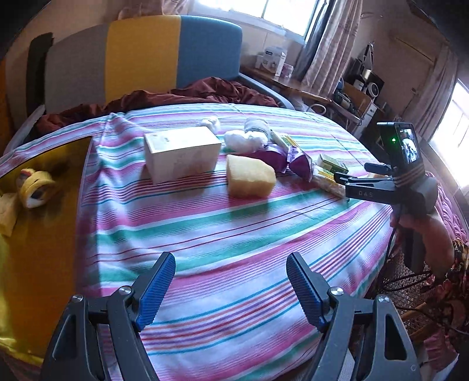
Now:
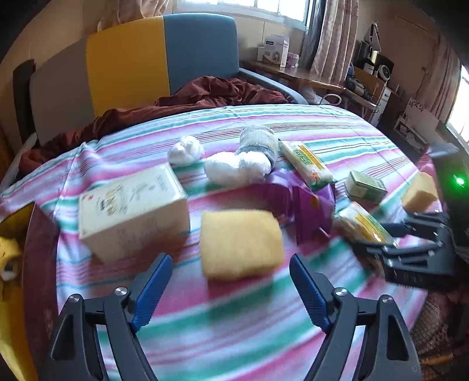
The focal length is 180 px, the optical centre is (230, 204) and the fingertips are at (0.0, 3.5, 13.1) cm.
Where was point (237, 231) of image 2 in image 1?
[250, 164]
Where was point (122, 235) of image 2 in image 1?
[179, 158]
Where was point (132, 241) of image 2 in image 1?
[181, 166]
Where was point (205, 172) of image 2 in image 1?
[225, 140]
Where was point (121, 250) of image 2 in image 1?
[171, 172]
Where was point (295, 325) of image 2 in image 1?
[285, 229]
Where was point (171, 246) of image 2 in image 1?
[202, 177]
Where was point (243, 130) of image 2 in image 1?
[246, 120]
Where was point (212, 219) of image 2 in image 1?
[235, 158]
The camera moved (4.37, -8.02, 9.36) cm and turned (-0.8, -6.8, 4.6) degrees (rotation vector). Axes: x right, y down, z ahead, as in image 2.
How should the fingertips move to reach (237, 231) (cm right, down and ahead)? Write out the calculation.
Same point in image 1: (250, 164)
Lens distortion: small
Without the rotation = (250, 164) rotated by (0.8, 6.8, -4.6) degrees = (269, 158)
Disparity in y = 158 - 231 = -73 px
Pixels from centre = 158 - 204 = -46 px
Depth = (focal length * move down - pixels from centre * move ahead) / disparity = (180 * (-8.02) - (-46) * 9.36) / (-73) = (-1443.6 - (-430.56)) / (-73) = -1013.04 / (-73) = 13.9 cm
Right of the camera = (x - centre x) * depth / focal length = (237 - 230) * 13.9 / 180 = 0.5 cm
Down from the camera = (y - centre y) * depth / focal length = (231 - 204) * 13.9 / 180 = 2.1 cm
Offset = (right, down, depth) - fingertips = (0.5, 2.1, 13.9) - (0.0, 3.5, 13.1) = (0.5, -1.4, 0.8) cm
If I closed now, would that point be between the fingertips? maybe
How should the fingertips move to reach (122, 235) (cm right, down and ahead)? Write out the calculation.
Same point in image 1: (179, 158)
Lens distortion: too large to triangulate
Depth ≈ 12.4 cm
Right of the camera ≈ -8.6 cm
Down from the camera ≈ 2.4 cm
Offset = (right, down, depth) - fingertips = (-8.6, 2.4, 12.4) - (0.0, 3.5, 13.1) = (-8.6, -1.1, -0.7) cm
If I closed now, would that point be between the fingertips? no
